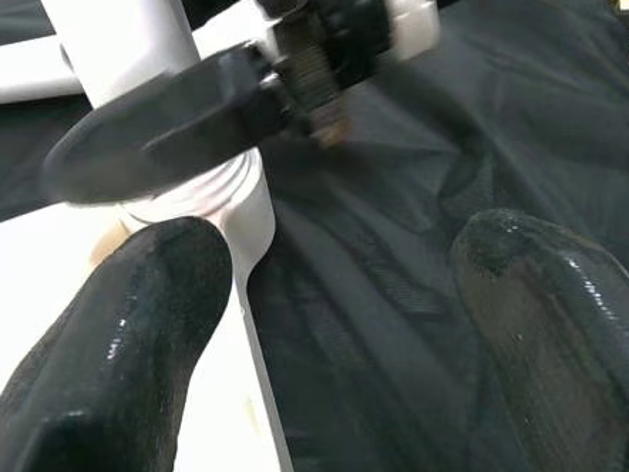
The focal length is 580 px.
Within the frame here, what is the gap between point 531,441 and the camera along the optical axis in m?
0.078

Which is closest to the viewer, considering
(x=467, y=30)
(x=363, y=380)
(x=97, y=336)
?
(x=97, y=336)

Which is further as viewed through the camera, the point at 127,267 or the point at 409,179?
the point at 409,179

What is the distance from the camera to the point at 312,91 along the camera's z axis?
0.144m

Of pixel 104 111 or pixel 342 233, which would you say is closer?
pixel 104 111

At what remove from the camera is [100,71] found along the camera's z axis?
153 millimetres

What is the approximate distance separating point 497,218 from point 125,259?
56 millimetres

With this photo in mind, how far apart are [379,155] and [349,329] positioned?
8.7cm

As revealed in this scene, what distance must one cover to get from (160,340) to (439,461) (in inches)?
4.85

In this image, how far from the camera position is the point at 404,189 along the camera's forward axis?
0.771ft

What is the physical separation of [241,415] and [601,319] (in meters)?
0.129

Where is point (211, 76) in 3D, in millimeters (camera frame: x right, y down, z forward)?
(-25, -39, 136)

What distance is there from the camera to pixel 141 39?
14.8cm

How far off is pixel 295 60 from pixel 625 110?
0.180 metres

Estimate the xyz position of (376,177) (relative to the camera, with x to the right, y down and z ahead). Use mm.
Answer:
(25, -25, 242)

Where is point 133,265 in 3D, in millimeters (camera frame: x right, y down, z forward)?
(-24, 4, 75)

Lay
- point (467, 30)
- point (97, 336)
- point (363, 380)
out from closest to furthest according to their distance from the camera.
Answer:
point (97, 336) < point (363, 380) < point (467, 30)

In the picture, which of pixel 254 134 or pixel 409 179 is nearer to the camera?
pixel 254 134

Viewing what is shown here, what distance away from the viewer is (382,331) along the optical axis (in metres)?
0.194

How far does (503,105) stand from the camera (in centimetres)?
26.0

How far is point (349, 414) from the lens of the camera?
0.179 metres

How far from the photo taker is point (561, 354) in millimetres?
70
